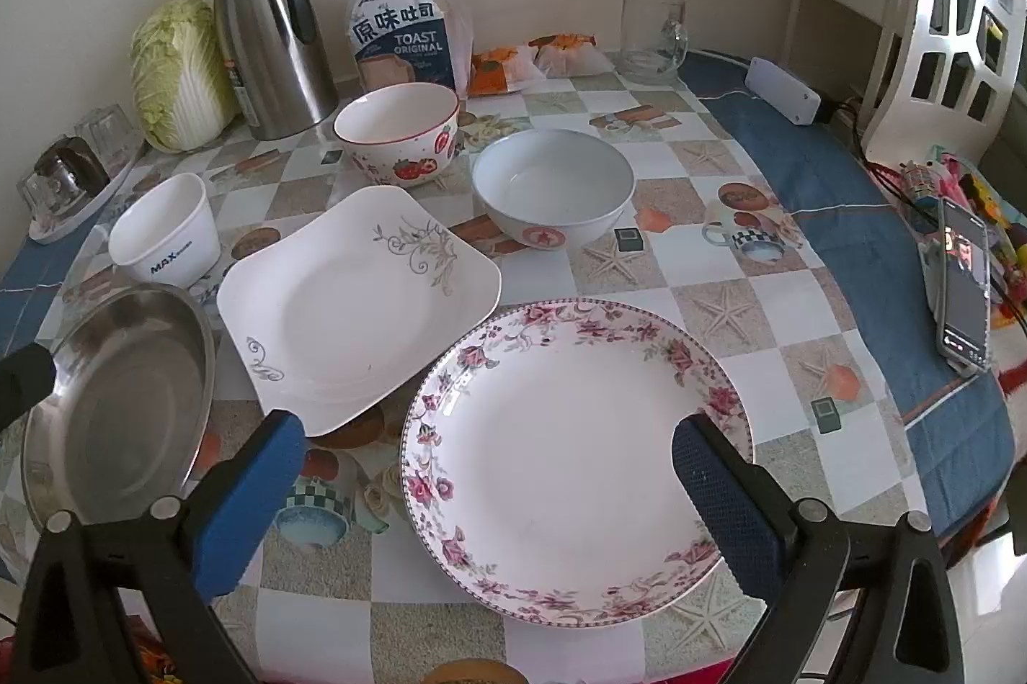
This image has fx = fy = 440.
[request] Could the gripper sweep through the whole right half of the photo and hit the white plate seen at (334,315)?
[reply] No.
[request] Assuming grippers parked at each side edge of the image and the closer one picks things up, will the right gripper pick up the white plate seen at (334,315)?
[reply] No.
